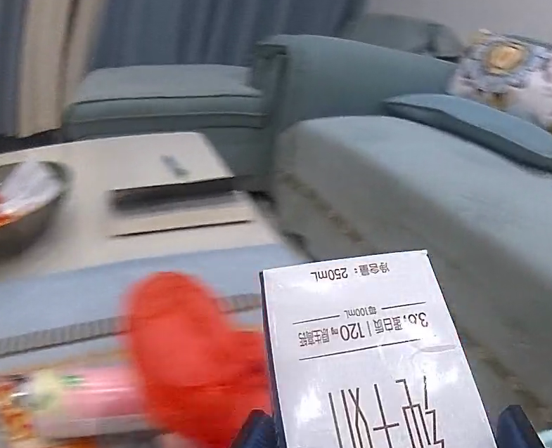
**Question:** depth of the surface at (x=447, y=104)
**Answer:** approximately 1.248 meters

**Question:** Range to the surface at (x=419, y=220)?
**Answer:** approximately 0.840 meters

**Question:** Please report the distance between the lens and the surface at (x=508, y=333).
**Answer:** approximately 0.635 meters

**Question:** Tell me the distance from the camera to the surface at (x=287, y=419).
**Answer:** approximately 0.104 meters

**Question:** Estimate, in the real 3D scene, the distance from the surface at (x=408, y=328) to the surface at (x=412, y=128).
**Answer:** approximately 1.202 meters

